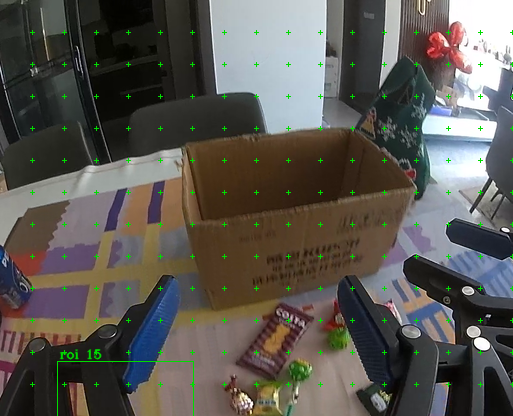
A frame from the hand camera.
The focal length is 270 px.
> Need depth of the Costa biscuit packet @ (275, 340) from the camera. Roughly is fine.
264 millimeters
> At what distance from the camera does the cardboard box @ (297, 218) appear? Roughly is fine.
225 millimeters
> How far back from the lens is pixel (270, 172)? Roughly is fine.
362 millimeters
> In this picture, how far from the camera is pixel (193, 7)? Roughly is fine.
1006 millimeters
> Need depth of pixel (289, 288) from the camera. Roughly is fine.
301 millimeters
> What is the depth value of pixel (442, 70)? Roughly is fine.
1889 millimeters
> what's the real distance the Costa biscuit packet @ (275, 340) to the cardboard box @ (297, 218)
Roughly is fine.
141 millimeters
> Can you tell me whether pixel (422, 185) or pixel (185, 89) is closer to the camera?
pixel (422, 185)
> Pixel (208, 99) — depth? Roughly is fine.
660 millimeters
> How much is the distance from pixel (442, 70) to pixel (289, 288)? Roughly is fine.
2796 millimeters
